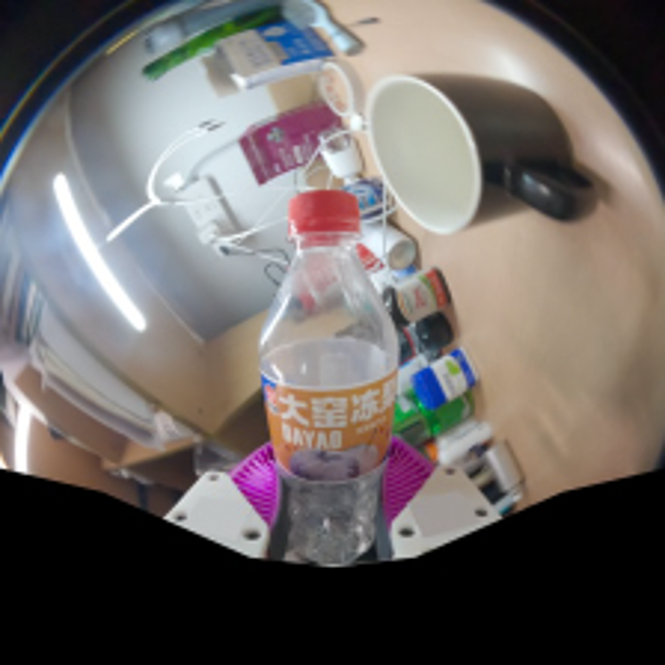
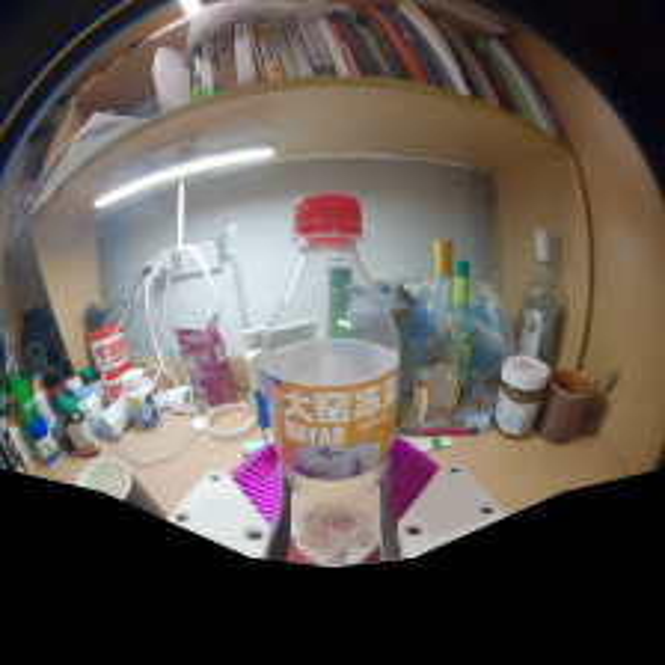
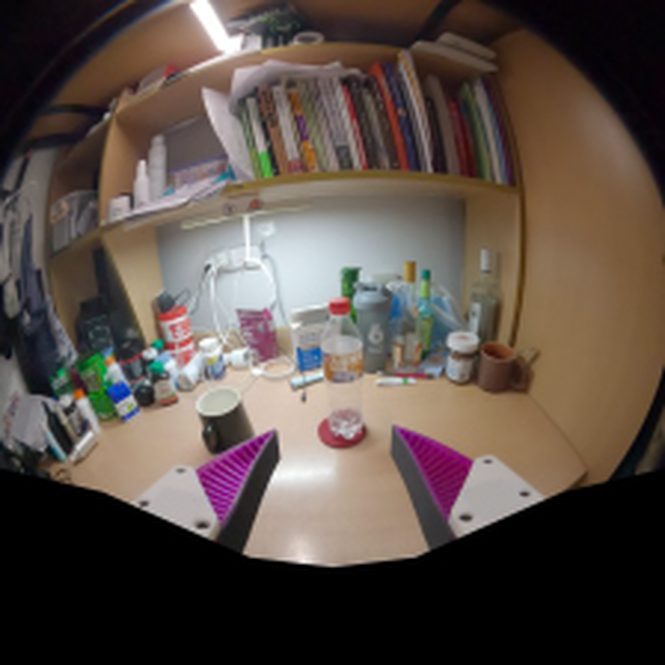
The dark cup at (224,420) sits 0.399m from the camera.
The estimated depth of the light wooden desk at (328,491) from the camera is 0.352m.
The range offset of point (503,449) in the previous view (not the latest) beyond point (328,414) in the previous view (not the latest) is 0.209m.
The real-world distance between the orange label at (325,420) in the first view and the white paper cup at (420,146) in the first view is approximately 0.151m.
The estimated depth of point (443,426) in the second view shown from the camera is 0.364m.
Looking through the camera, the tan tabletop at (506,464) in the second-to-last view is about 0.265m away.
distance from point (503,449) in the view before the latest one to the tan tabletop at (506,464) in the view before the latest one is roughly 0.035m
